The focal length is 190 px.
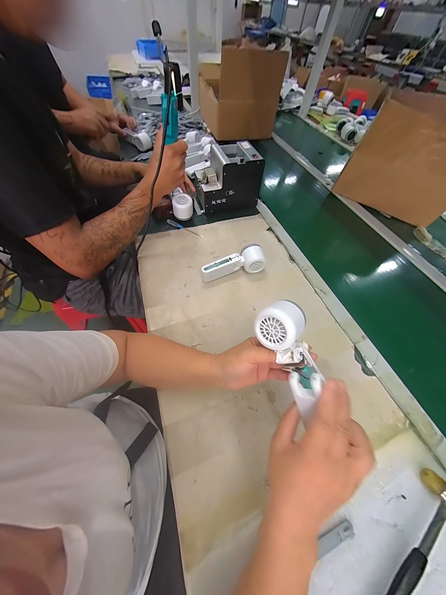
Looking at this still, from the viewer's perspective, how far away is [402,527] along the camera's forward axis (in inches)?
10.20

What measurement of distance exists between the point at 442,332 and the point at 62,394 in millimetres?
889

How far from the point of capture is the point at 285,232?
58.7 cm

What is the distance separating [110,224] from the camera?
1.328ft

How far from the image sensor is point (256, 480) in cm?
28.1

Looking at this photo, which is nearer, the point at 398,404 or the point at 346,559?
the point at 346,559

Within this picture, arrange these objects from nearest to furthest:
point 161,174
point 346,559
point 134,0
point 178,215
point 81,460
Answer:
point 81,460 < point 346,559 < point 161,174 < point 178,215 < point 134,0

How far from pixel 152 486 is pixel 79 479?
0.680ft

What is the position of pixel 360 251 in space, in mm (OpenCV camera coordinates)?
(615, -207, 846)

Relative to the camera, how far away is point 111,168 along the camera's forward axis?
0.613 metres

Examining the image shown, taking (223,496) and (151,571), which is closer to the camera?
(223,496)

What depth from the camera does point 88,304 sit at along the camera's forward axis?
617 mm

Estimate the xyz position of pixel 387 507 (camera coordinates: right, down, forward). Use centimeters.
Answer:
(23.5, 30.0, 27.1)

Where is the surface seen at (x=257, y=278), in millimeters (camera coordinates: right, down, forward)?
(90, -48, 492)

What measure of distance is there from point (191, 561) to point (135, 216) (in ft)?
1.915

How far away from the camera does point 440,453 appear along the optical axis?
0.307 m

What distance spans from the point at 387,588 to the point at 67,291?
33.27 inches

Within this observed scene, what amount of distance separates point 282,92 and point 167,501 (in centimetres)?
188.9

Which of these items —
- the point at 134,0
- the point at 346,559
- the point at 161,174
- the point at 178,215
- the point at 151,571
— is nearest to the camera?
the point at 346,559

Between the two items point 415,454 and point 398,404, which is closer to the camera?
point 415,454

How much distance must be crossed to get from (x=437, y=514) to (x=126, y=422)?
48.8 cm

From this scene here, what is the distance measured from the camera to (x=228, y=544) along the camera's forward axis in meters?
0.244

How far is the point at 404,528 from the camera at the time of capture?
0.258 m
